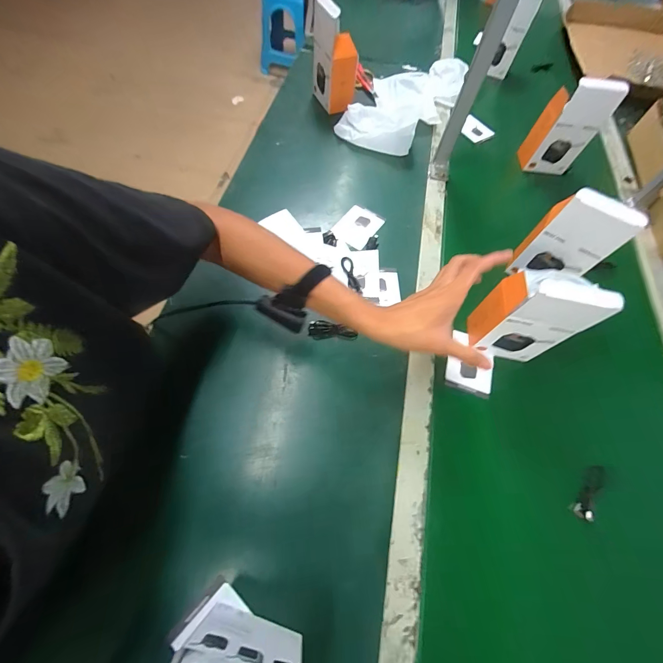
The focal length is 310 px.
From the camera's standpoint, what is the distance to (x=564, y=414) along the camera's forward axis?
19.98 inches

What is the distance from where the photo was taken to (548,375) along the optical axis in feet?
1.73

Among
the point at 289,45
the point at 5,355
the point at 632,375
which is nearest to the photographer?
the point at 5,355

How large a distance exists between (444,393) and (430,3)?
1273mm

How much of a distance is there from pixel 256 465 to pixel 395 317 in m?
0.26

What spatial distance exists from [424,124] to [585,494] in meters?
0.76

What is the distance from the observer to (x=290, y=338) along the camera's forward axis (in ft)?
1.58

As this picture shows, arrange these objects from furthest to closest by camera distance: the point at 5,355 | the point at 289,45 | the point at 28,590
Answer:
the point at 289,45
the point at 28,590
the point at 5,355

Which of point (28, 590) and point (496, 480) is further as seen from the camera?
point (496, 480)

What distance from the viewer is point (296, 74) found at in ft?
2.50

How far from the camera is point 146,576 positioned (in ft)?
1.15

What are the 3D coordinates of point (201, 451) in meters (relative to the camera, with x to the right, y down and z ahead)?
(-0.166, 0.154, 0.399)

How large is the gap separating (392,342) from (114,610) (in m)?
0.42

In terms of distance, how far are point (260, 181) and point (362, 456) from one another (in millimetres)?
556

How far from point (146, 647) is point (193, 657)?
0.420 feet

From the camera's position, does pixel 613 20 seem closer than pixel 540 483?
No

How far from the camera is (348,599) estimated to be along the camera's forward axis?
0.35 meters

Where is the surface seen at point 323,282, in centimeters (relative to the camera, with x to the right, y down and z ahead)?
(-1.0, -5.9, 37.1)

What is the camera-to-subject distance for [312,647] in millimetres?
328

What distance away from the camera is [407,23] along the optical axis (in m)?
1.05

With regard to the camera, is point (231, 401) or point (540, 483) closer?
point (231, 401)

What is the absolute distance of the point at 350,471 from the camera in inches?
16.12

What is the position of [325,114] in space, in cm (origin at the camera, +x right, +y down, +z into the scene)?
(-1.4, -50.7, 72.7)
